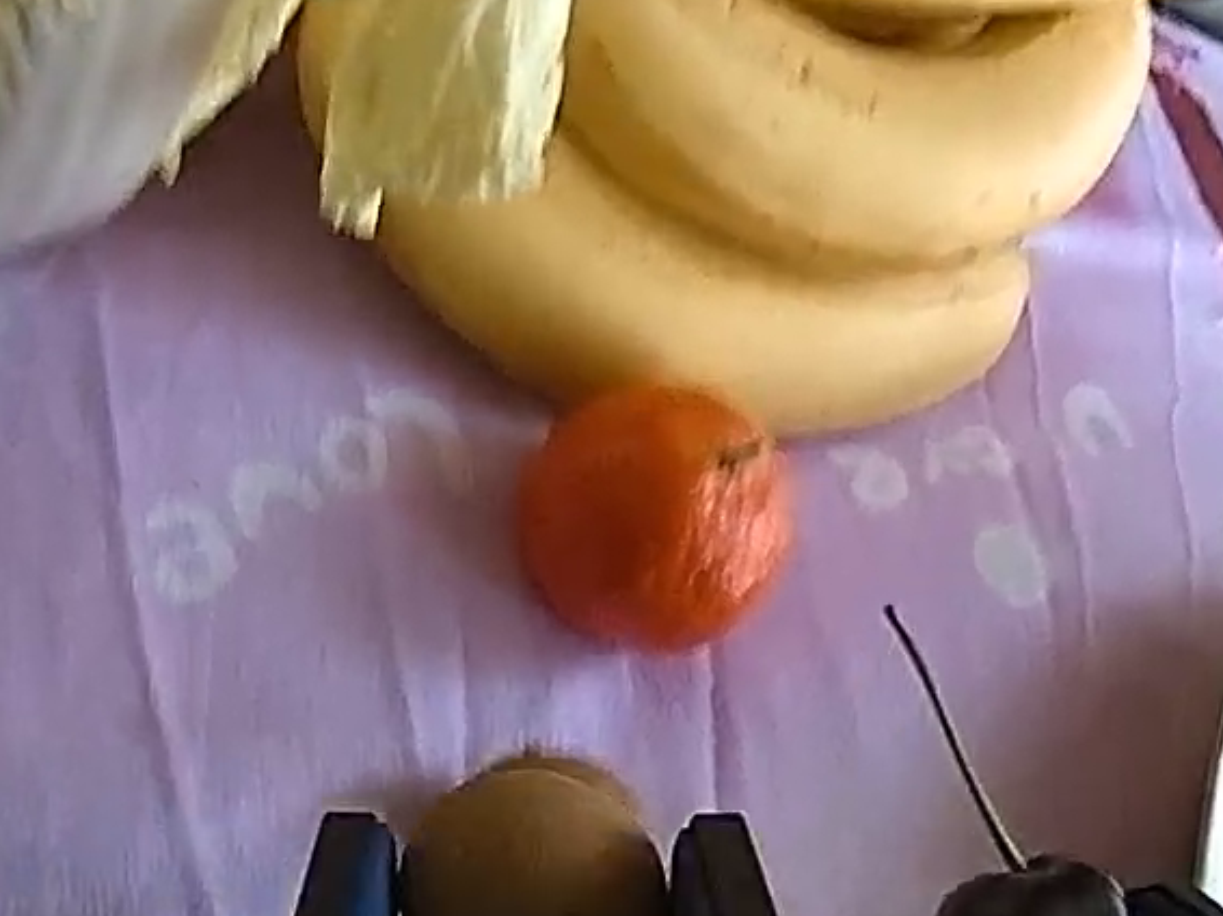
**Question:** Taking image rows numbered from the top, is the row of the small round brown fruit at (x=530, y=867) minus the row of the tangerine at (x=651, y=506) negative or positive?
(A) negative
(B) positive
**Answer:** (B)

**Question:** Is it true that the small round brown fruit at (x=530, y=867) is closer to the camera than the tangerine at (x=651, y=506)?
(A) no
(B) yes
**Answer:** (B)

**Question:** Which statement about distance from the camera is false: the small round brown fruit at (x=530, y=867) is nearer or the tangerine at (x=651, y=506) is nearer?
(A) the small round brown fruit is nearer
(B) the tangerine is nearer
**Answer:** (B)

